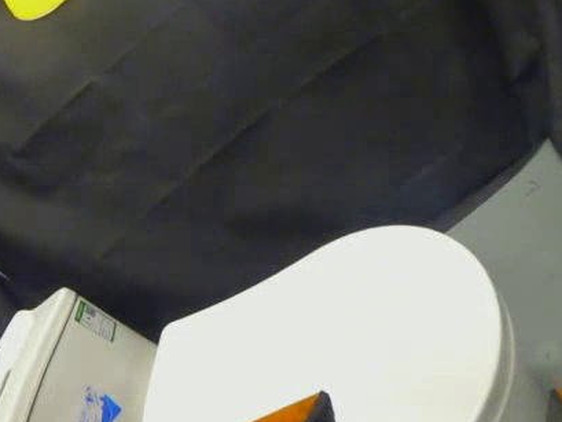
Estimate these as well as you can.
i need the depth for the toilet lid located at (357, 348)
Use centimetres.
Approximately 36.7 cm.

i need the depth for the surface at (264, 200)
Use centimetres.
Approximately 120.5 cm.

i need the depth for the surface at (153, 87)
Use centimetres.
Approximately 110.0 cm.

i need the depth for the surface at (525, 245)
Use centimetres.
Approximately 85.9 cm.

